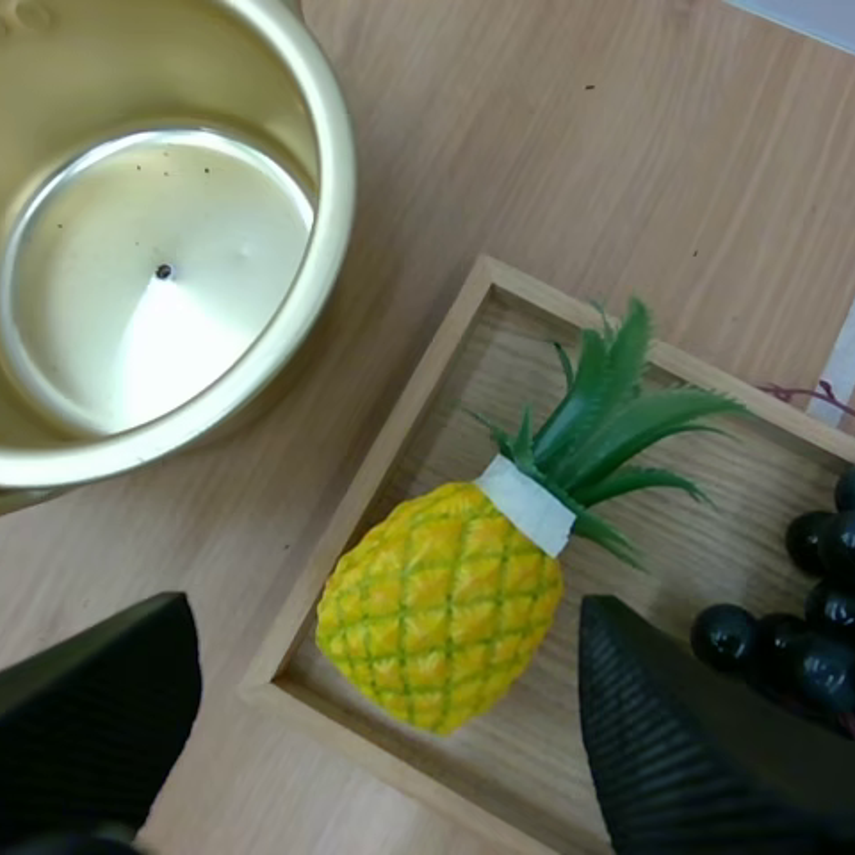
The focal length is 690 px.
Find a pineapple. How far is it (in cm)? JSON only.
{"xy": [439, 606], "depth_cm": 17.2}
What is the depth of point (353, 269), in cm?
25.9
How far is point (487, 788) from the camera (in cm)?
21.7
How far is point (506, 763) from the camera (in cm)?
22.0
